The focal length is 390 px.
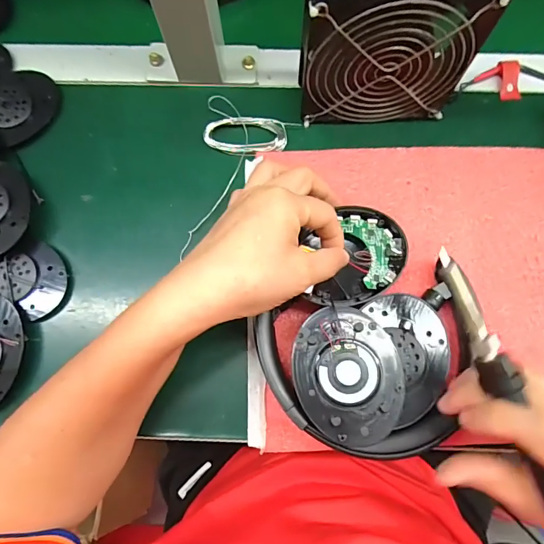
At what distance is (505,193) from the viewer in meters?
0.320

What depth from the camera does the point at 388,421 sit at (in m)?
0.248

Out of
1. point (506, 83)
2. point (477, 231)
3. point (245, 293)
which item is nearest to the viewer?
point (245, 293)

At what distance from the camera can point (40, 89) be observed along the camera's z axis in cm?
34.8

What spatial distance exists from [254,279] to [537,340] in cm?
22.7

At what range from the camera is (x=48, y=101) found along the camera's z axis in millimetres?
347

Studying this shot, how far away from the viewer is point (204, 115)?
1.119 ft

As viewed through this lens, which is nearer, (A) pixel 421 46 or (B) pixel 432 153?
(A) pixel 421 46

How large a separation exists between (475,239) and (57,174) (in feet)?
1.143

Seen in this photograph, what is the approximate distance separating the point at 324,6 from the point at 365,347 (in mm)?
212

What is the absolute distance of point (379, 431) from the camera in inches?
9.73

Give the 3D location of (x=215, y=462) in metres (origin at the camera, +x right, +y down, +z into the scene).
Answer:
(-0.070, 0.237, 0.487)

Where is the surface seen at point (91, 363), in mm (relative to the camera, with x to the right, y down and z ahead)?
(-103, 53, 225)

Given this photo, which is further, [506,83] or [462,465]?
[506,83]

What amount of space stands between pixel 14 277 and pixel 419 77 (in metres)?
0.345

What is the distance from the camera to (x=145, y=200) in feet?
1.087

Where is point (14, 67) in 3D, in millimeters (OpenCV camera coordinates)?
(-233, -185, 355)

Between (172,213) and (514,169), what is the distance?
286mm

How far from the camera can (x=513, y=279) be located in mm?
305

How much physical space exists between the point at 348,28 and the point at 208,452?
47.2 centimetres

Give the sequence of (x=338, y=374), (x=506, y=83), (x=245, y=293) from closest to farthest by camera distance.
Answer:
1. (x=245, y=293)
2. (x=338, y=374)
3. (x=506, y=83)

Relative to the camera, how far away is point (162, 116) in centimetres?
34.2

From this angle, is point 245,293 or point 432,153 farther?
point 432,153
